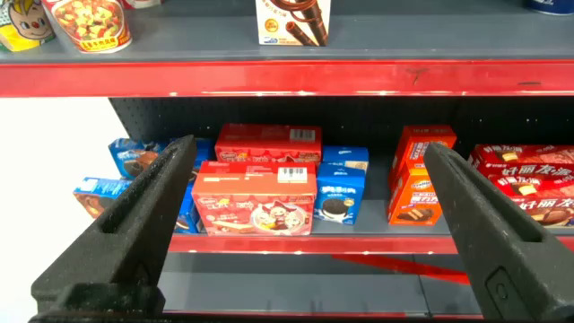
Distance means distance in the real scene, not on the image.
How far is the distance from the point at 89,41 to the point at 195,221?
1.249 ft

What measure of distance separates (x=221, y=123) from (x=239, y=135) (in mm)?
180

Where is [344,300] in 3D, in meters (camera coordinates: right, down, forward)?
(0.187, 0.417, 0.920)

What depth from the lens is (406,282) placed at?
0.950 metres

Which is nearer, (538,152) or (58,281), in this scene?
(58,281)

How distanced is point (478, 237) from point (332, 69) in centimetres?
28.2

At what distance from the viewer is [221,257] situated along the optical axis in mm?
1025

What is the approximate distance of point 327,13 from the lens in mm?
326

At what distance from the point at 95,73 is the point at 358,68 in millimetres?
315

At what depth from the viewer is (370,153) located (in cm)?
78.6

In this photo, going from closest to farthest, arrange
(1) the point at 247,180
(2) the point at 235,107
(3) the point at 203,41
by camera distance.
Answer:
(3) the point at 203,41 < (1) the point at 247,180 < (2) the point at 235,107

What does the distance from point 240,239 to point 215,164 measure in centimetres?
18.0

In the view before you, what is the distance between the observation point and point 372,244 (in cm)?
64.6

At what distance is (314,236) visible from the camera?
2.101 feet

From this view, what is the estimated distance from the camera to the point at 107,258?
0.071m

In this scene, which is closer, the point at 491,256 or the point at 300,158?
the point at 491,256

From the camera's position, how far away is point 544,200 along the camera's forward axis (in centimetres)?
57.7

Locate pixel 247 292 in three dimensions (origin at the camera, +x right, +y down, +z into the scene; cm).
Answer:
(-12.0, 40.2, 94.5)

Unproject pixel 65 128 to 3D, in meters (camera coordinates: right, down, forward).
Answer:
(-0.526, -0.090, 0.710)

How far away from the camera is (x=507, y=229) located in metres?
0.083

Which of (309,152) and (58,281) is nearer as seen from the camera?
(58,281)

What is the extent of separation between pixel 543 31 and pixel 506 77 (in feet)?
0.366

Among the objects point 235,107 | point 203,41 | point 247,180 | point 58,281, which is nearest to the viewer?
point 58,281
